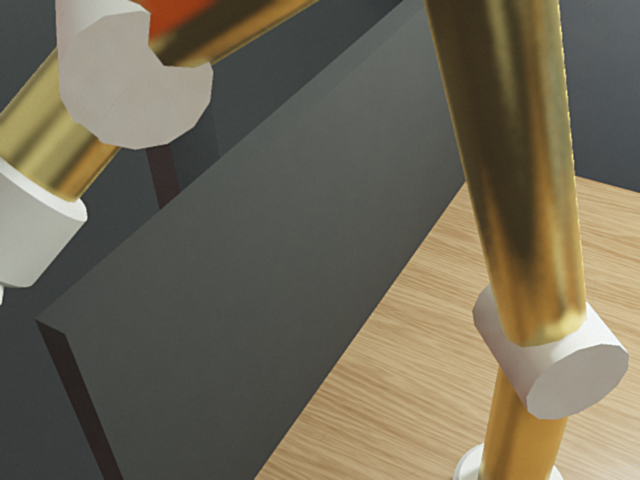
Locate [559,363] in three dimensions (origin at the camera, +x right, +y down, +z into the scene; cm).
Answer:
(12.6, 6.5, 38.5)

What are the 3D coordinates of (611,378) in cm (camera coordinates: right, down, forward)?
(16.4, 7.8, 41.1)

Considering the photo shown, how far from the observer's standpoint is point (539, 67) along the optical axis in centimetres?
27.3

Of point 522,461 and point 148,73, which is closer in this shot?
point 148,73

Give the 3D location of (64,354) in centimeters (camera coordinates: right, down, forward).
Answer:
(-12.3, 5.5, 35.1)

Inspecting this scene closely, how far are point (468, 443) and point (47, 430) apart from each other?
52.94 inches

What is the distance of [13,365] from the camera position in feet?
6.02

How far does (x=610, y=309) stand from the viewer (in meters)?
0.71

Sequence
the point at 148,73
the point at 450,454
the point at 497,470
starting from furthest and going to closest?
1. the point at 450,454
2. the point at 497,470
3. the point at 148,73

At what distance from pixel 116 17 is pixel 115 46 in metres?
0.01

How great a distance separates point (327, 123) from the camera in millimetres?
504

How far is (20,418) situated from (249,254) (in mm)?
1469

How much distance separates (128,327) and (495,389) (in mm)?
232

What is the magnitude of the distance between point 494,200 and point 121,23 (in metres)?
0.17

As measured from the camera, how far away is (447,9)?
260mm

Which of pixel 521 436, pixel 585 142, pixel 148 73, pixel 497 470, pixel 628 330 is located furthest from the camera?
pixel 585 142

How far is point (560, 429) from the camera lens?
17.95 inches

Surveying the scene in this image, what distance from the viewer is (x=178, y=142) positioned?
5.578ft

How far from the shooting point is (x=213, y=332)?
1.493 feet

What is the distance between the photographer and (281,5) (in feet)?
0.89

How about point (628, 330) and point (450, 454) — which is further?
point (628, 330)

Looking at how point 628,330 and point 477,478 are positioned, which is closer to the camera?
point 477,478

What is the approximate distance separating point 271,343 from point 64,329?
0.22m
